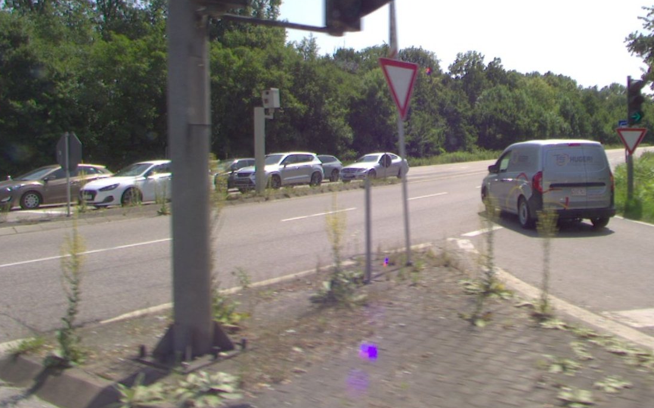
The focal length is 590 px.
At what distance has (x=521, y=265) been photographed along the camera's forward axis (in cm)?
792

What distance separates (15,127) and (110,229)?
3039cm

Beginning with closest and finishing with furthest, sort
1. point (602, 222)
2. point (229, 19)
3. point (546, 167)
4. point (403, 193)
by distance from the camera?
1. point (229, 19)
2. point (546, 167)
3. point (602, 222)
4. point (403, 193)

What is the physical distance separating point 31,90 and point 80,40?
26.1 feet

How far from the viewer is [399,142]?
5861 cm

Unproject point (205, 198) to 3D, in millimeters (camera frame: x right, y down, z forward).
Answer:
(-834, -47, 4242)

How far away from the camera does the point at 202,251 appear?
422 centimetres

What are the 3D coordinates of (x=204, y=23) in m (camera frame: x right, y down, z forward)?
(-0.84, -1.21, 4.14)

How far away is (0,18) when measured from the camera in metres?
40.4

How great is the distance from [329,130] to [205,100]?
44.0 meters

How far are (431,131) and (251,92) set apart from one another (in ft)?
91.6

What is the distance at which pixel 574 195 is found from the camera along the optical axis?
1088cm

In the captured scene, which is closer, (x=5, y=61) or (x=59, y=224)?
(x=59, y=224)

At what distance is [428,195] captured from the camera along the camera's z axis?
66.4ft

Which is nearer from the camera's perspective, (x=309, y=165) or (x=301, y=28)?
(x=301, y=28)

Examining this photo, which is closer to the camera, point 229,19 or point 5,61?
point 229,19

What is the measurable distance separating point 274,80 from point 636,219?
33.7m

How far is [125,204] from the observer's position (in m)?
17.7

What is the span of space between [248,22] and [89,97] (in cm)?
4074

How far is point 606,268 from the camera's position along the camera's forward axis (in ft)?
24.8

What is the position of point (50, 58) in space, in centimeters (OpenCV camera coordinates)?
(-1793, -926, 4048)

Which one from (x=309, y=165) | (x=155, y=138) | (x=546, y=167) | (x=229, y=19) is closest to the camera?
(x=229, y=19)

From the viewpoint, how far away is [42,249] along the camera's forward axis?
34.9 ft
